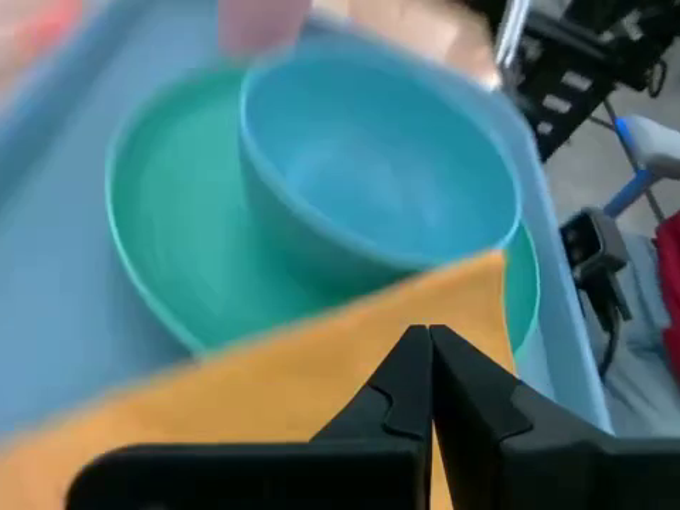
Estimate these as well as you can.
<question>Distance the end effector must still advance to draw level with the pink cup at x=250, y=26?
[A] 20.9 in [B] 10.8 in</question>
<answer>[B] 10.8 in</answer>
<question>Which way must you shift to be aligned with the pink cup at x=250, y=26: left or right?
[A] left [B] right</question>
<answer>[A] left</answer>
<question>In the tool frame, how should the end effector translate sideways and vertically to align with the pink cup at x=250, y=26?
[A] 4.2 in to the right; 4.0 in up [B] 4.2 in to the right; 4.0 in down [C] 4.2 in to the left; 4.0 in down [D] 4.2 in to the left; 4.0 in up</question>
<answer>[D] 4.2 in to the left; 4.0 in up</answer>
